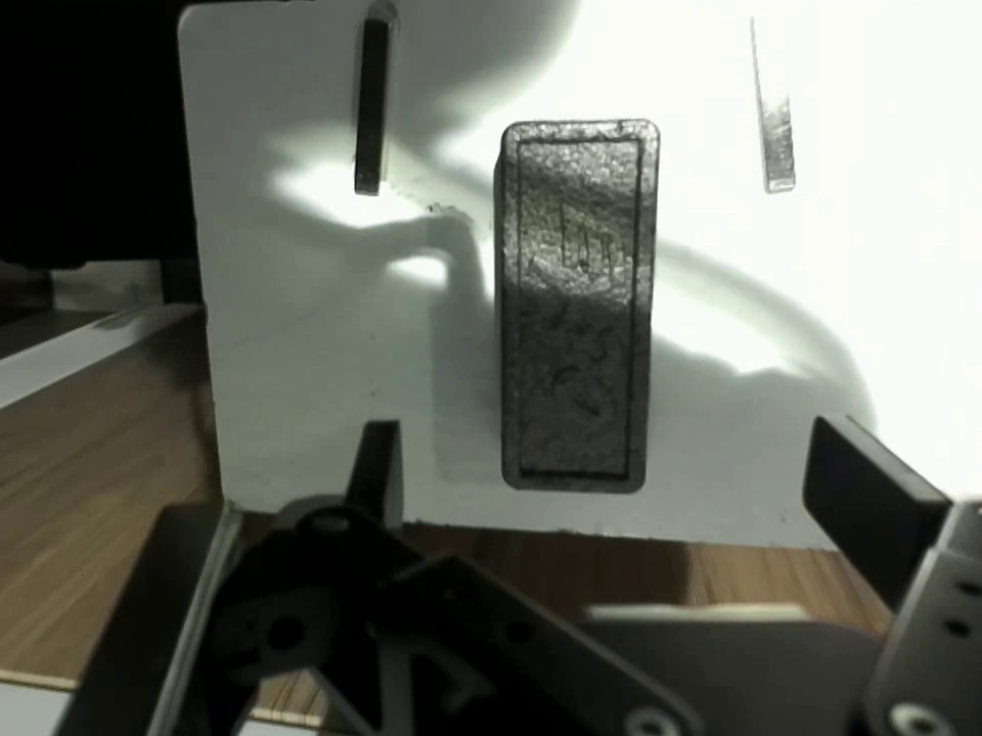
the dark grey oblong block width estimate (inches) = 2.1
sensor-to-thin strip distance (inches) = 11.0
the dark grey oblong block real-world length (inches) = 5.2
